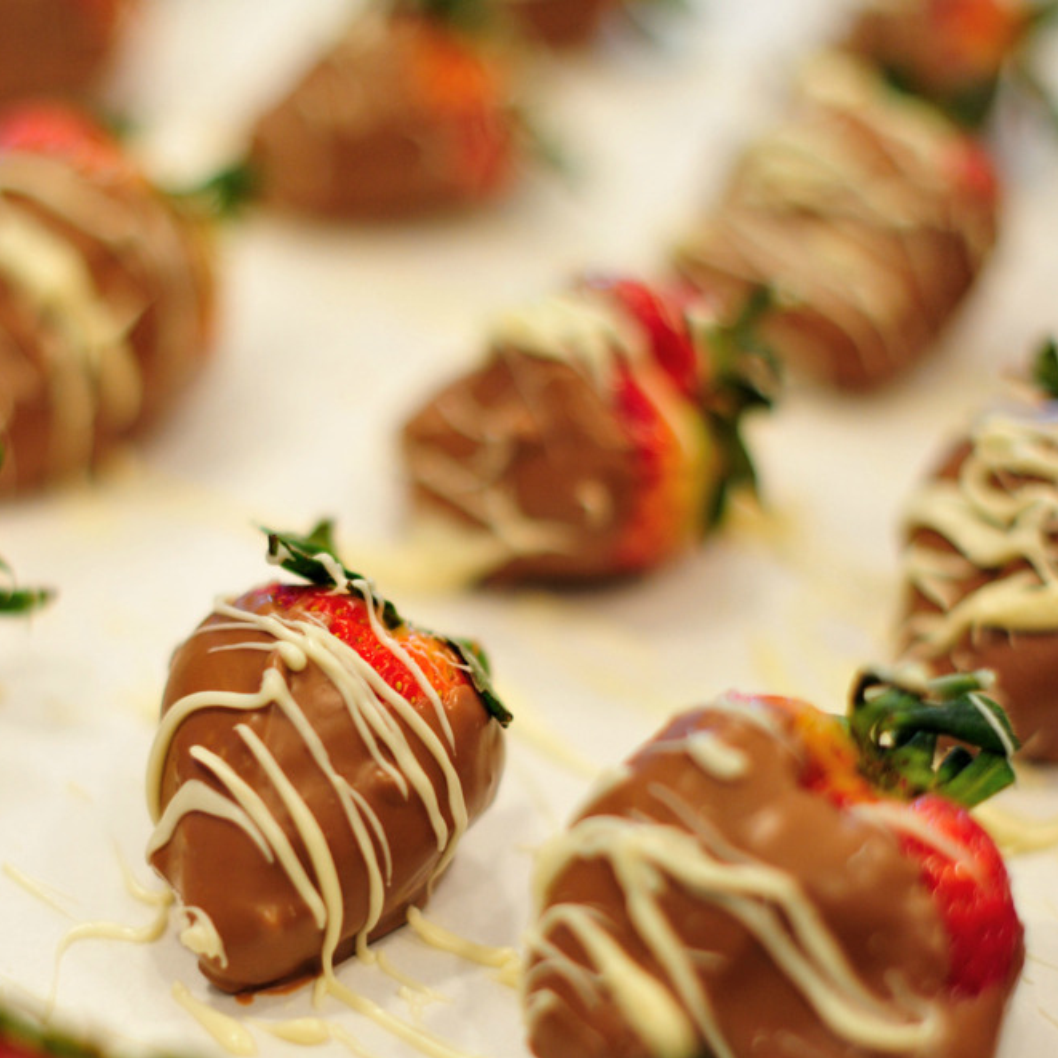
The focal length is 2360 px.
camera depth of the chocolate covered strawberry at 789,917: 20.3 centimeters
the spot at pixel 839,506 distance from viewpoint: 29.4 centimeters
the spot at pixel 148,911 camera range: 23.6 centimeters
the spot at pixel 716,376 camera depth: 27.5 centimeters
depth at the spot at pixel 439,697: 22.5 centimeters
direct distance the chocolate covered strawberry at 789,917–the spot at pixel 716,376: 9.1 centimeters
